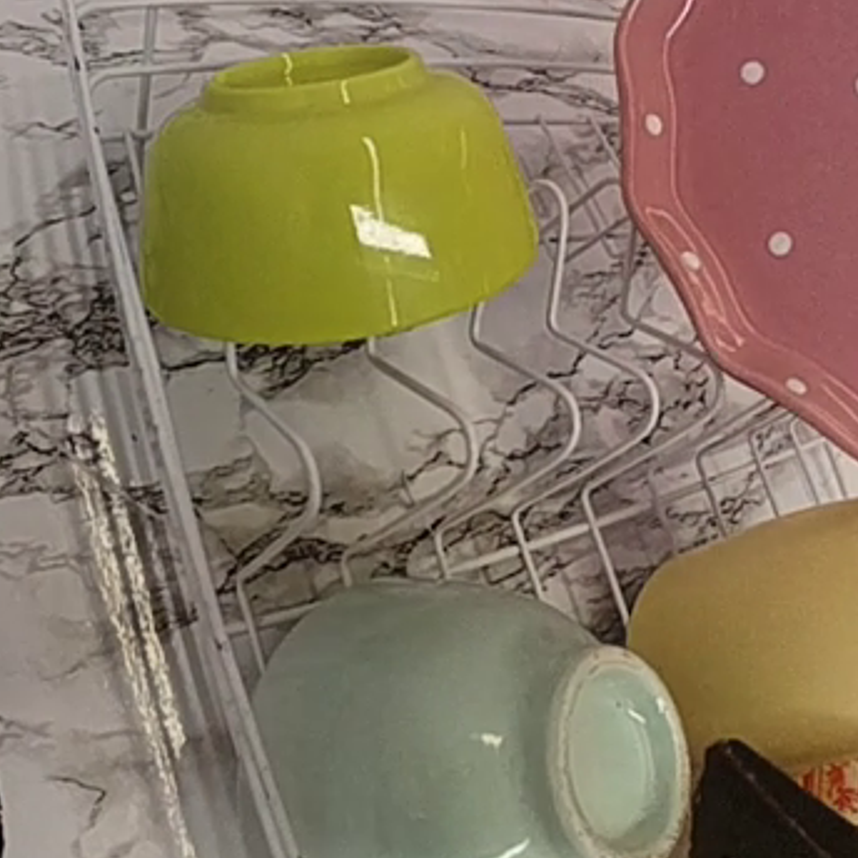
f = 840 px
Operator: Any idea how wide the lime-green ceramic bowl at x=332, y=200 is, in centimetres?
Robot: 9.6 centimetres
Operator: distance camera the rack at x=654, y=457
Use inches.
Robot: Maybe 12.5 inches.
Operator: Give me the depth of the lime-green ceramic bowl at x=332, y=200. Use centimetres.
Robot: It's about 18.5 centimetres away.
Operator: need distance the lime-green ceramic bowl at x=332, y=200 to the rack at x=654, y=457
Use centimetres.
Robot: Just about 19.7 centimetres.
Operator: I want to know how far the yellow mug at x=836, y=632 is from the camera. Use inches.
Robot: About 7.0 inches from the camera.
